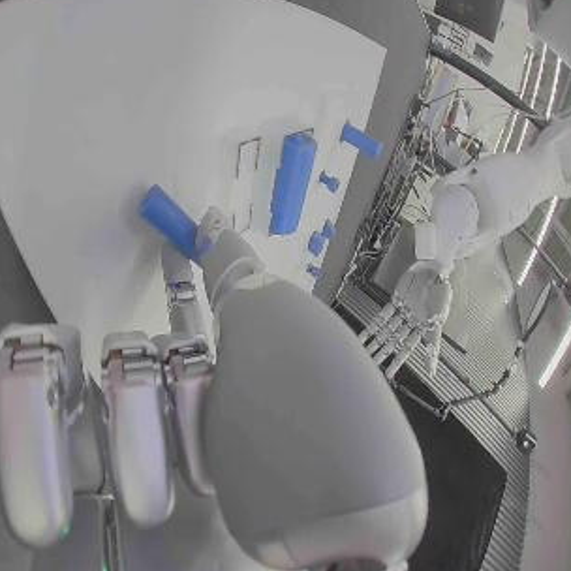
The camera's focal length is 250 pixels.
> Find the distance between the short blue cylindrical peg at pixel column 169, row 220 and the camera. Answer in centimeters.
11 centimeters
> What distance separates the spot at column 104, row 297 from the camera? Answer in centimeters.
11 centimeters
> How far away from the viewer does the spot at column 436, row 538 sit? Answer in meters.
0.87 meters
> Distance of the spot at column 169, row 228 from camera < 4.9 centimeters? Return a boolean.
False
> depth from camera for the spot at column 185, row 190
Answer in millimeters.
128 millimeters
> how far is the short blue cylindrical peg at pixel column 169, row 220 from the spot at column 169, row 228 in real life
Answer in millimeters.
3 millimeters
